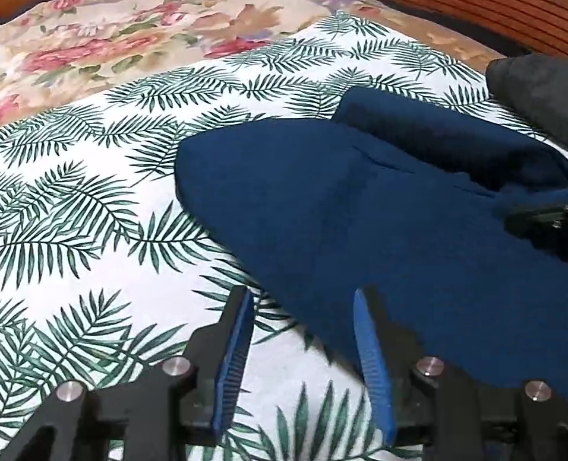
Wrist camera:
Give the depth of the folded cloth seen at x=565, y=105 relative to the camera. Give it in m.
=> 0.322
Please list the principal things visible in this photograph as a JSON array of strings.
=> ["navy blue fabric", "white sheet with green leaf print", "floral fabric", "dark grey fabric item", "black gripper fingers with blue pads"]
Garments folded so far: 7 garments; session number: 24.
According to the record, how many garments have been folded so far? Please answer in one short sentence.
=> According to the record, 7 garments have been folded so far.
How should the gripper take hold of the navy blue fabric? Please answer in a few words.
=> Pinch its edge gently.
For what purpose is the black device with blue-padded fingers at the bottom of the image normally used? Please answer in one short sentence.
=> It is normally used for grasping and holding objects.
Check whether the distance from the camera to the point at x=552, y=343 is below 0.3 metres.
=> Yes.
Would the bed seen at x=12, y=224 be more than 0.7 metres from the camera in this shot?
=> No.
How far would I have to move to get from the folded cloth seen at x=565, y=105 to the bed seen at x=12, y=224 in a straight line? Give it in m.
=> 0.623
